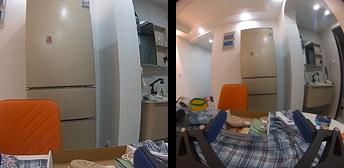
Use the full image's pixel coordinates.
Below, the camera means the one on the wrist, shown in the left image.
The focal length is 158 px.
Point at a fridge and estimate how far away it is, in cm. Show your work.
Pixel: (60, 68)
Edges: (26, 69), (94, 68)
Apparent size = sqrt((94 - 26)^2 + (69 - 68)^2) = 68 px
Real size ≈ 51.9 cm
Distance = focal length * real size / apparent size = 158 * 51.9 / 68 = 120.6 cm
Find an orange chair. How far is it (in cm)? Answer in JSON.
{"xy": [26, 125], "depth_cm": 71.7}
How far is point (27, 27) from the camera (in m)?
1.076
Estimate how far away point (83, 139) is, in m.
1.218
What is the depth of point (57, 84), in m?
1.151
